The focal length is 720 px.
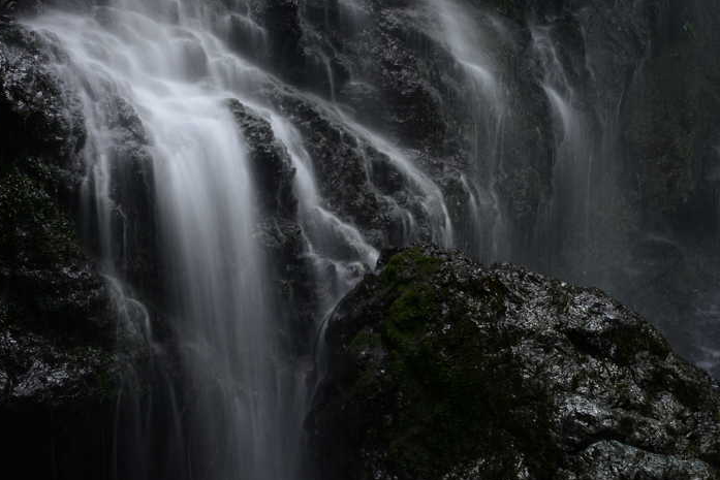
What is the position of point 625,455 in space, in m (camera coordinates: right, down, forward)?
(1.28, 1.04, 3.59)

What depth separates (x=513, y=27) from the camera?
1102 centimetres

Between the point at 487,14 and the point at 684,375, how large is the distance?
7875 millimetres

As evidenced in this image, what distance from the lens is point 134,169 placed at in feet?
18.4

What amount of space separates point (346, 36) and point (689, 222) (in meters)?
6.73

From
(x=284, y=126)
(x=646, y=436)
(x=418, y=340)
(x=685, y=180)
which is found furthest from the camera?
(x=685, y=180)

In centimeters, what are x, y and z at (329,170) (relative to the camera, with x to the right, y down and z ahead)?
(-31, -70, 717)

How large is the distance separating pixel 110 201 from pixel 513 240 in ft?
19.9

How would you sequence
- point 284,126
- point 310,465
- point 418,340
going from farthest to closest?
point 284,126 > point 310,465 > point 418,340

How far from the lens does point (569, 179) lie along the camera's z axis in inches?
448

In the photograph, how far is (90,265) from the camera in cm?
499

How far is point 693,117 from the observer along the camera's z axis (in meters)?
12.0

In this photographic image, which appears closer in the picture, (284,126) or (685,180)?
(284,126)

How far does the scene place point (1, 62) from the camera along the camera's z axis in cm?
501

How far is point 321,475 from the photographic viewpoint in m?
5.20

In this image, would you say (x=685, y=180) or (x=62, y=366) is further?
(x=685, y=180)

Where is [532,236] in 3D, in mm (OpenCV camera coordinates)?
(2455, -52, 10344)

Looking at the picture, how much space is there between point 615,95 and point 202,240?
322 inches

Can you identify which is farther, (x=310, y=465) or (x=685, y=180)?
(x=685, y=180)

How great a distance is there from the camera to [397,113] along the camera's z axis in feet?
29.1

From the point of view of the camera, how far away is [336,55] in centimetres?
891

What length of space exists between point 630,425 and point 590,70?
8.79 meters

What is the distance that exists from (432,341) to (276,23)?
5.32 m
